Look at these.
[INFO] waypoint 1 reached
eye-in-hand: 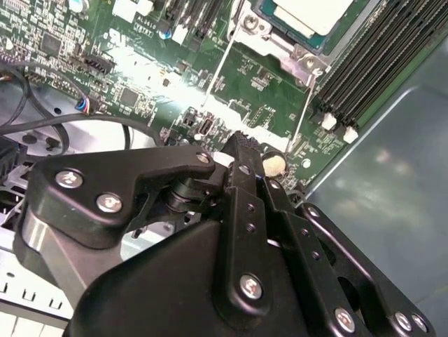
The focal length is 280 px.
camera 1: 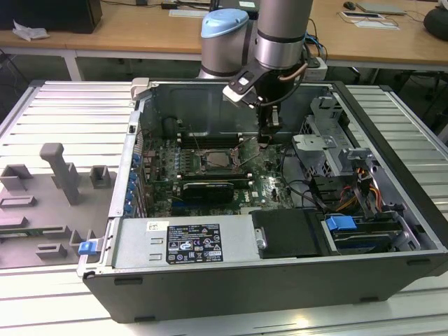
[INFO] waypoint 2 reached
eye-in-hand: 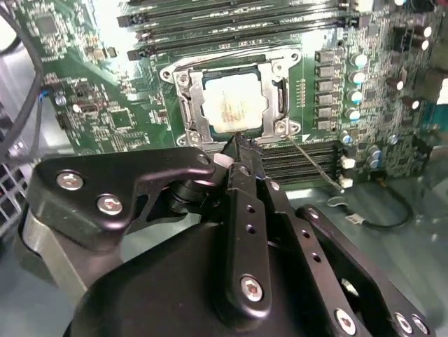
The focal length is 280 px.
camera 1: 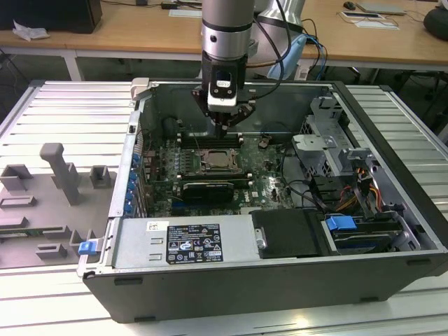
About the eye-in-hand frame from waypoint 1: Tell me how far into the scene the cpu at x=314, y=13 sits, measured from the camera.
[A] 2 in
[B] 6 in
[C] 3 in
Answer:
[B] 6 in
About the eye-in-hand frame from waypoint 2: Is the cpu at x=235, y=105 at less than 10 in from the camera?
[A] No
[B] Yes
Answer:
[B] Yes
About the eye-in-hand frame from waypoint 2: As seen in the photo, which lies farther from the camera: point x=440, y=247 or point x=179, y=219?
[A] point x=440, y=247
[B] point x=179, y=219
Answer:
[A] point x=440, y=247
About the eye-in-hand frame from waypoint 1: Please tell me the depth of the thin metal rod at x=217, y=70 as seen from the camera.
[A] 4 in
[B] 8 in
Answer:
[B] 8 in
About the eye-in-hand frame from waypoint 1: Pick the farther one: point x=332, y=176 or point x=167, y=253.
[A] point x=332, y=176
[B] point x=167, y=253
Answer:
[A] point x=332, y=176
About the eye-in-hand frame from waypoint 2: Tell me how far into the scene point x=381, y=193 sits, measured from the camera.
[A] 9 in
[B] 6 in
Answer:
[A] 9 in
